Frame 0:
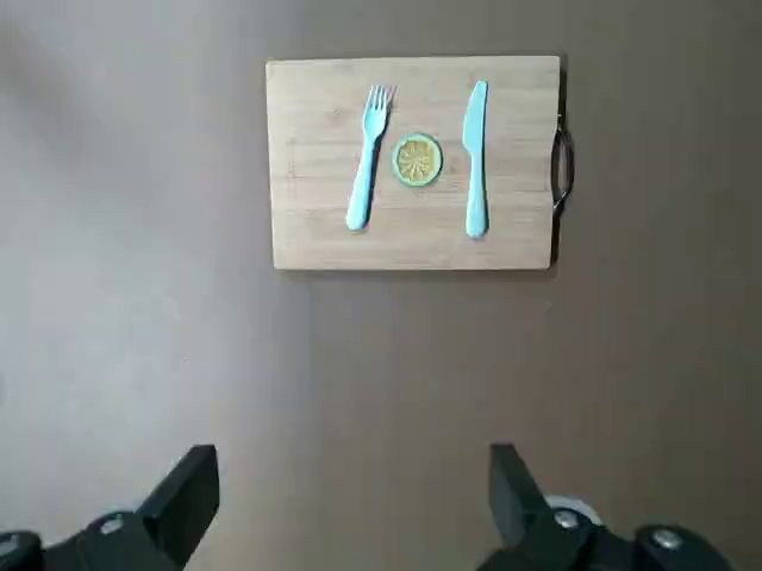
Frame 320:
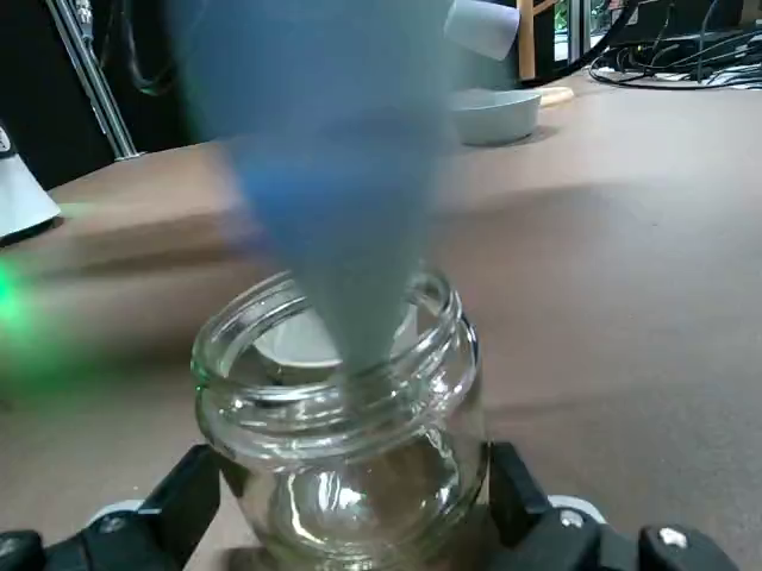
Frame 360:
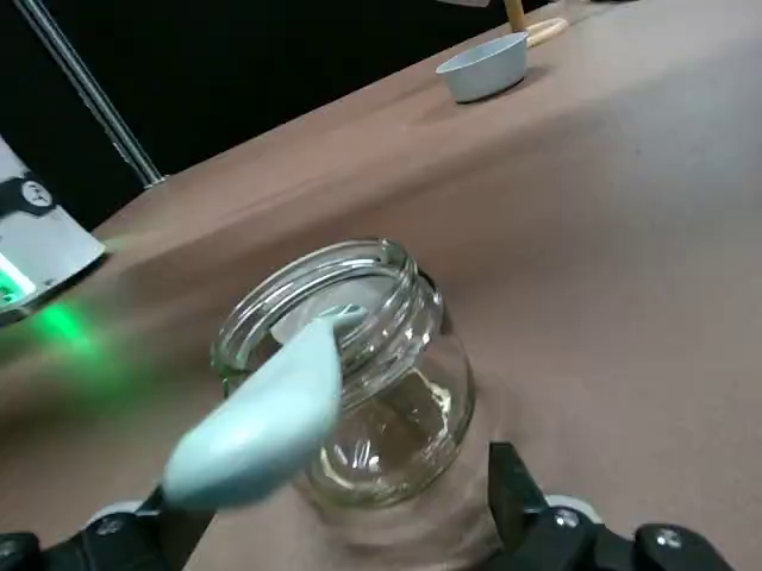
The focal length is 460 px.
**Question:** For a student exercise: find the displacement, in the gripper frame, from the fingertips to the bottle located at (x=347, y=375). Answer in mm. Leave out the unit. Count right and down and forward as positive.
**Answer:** -2, -32, -20

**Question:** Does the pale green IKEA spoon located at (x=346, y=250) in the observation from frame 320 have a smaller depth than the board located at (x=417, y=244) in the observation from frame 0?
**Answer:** Yes.

